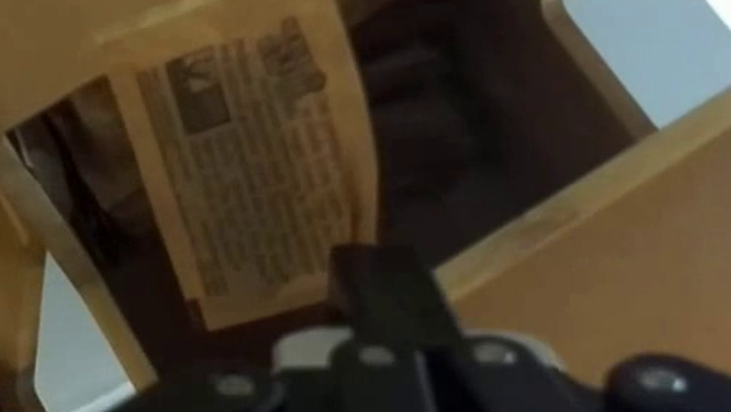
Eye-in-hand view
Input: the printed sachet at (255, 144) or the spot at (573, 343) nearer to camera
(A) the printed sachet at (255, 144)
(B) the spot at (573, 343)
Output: (A)
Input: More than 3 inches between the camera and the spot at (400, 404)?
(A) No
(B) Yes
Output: (B)
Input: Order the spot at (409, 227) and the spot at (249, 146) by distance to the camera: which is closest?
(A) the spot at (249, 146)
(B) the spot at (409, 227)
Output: (A)
